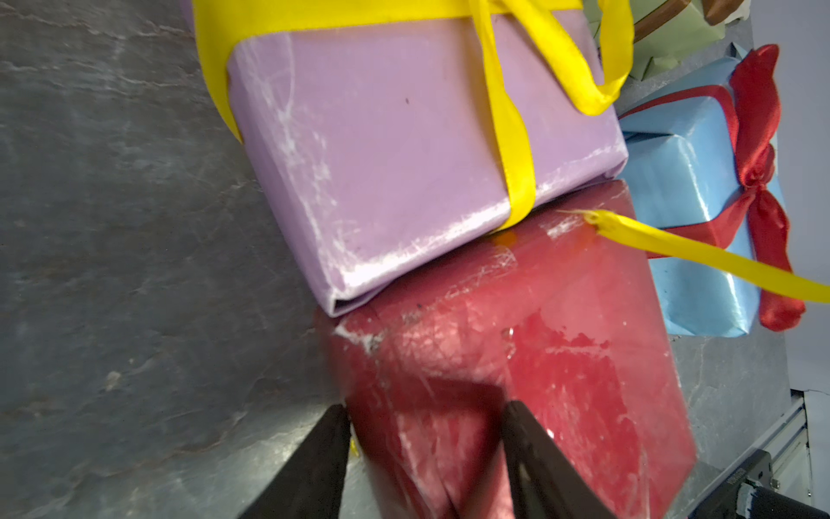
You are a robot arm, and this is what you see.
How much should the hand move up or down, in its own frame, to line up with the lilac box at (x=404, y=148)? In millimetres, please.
It's 76 mm up.
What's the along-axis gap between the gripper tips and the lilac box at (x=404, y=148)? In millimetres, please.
The lilac box at (x=404, y=148): 25 mm.
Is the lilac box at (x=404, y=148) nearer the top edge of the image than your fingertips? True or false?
True.
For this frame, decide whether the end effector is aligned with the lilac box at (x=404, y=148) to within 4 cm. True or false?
False.
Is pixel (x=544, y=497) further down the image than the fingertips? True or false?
True.
